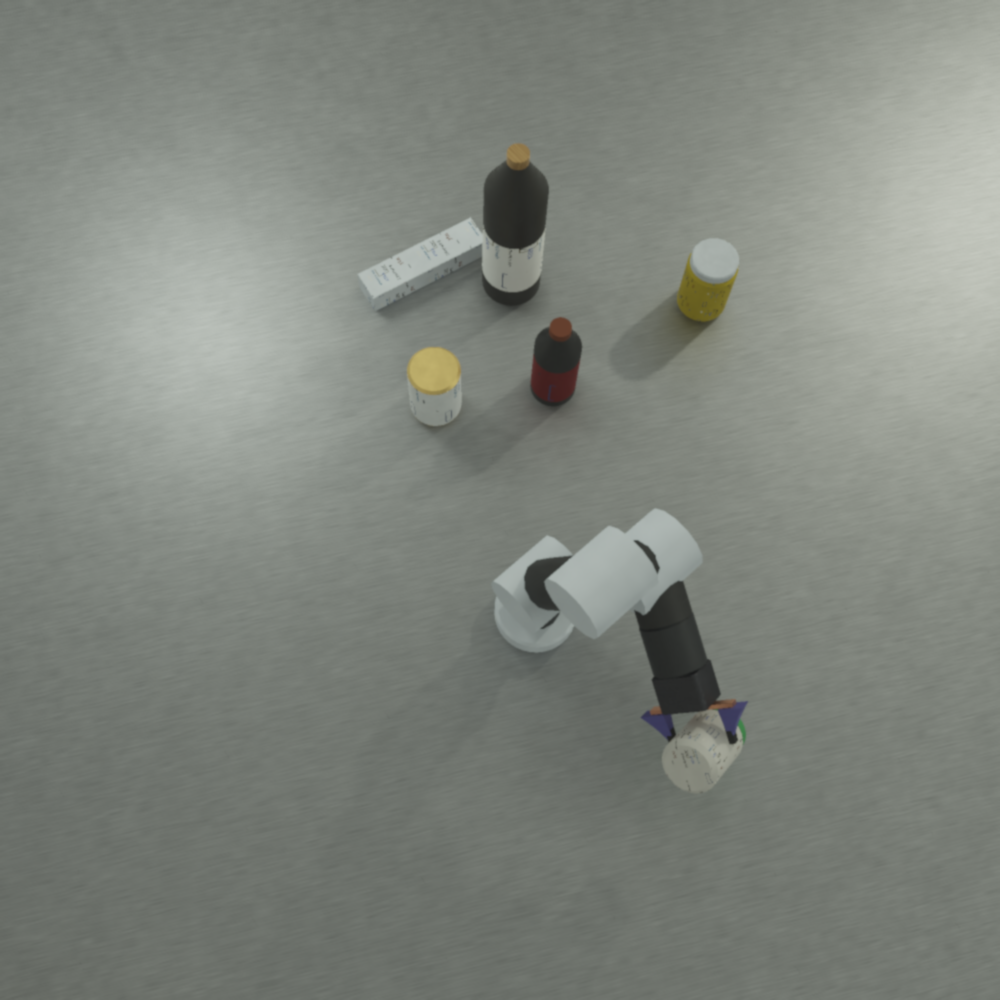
required jaw opening for the bottle at (x=555, y=363): 0.06m
the jar at (x=701, y=752) depth (from camera): 1.41m
